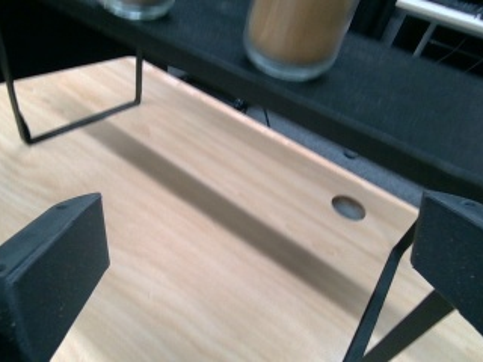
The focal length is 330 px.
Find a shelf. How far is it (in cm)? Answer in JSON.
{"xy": [436, 113], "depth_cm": 18.9}
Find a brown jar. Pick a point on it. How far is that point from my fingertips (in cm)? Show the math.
Where the fingertips would meet: at (254, 199), depth ≈ 11.2 cm
Brown jar: at (298, 35), depth ≈ 17.2 cm
Ahead = object depth - fingertip depth = 17.2 - 11.2 = 6.0 cm
Right of the fingertips ≈ 2.7 cm
Down from the fingertips ≈ -8.3 cm
Distance = √(ahead² + right² + down²) = √(6.0² + 2.7² + (-8.3)²) = 10.6 cm
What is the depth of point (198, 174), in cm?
42.0
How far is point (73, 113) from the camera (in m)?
0.476
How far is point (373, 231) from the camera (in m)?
0.402
